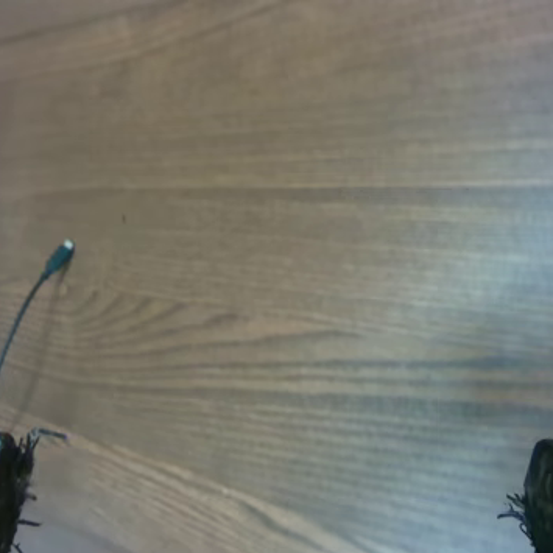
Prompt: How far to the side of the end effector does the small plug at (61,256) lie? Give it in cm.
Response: left: 20cm

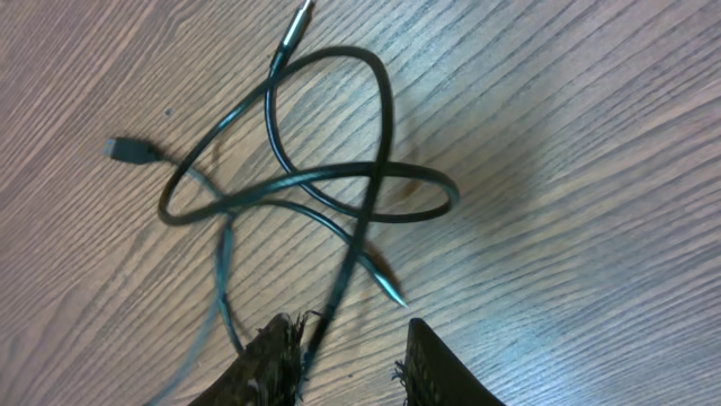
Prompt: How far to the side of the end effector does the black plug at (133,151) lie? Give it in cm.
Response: left: 15cm

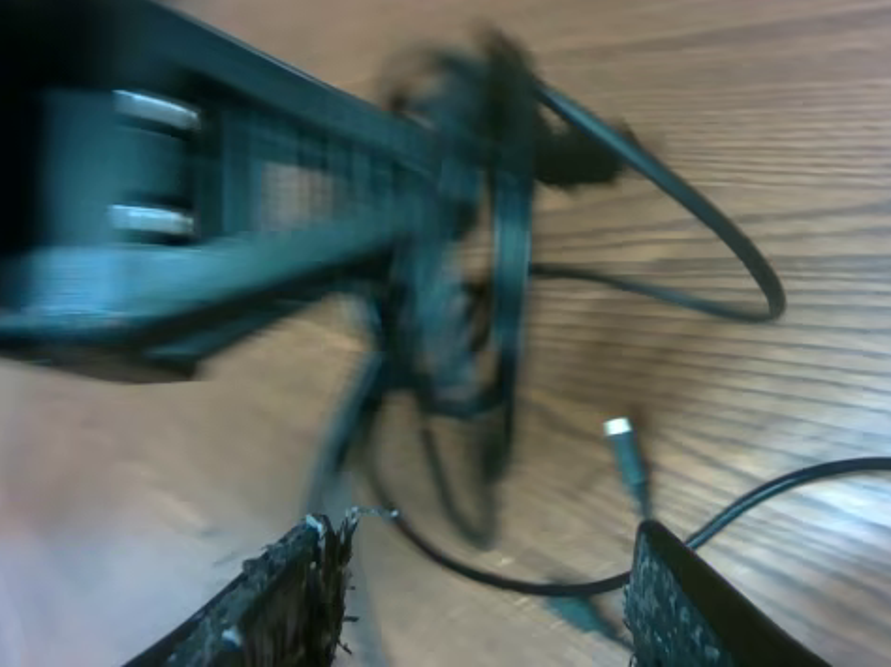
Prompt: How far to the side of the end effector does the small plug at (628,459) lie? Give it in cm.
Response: right: 6cm

